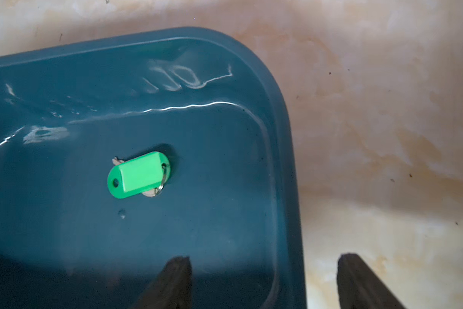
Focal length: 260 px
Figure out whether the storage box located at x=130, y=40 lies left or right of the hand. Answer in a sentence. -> Aligning the TCP with the storage box located at x=130, y=40 requires a shift to the left.
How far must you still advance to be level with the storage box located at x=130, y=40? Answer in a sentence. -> Along the tool axis, the storage box located at x=130, y=40 sits beyond the tool tip by 6.3 centimeters.
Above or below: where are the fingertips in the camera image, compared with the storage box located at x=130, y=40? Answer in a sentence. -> In the camera image, the fingertips are below the storage box located at x=130, y=40.
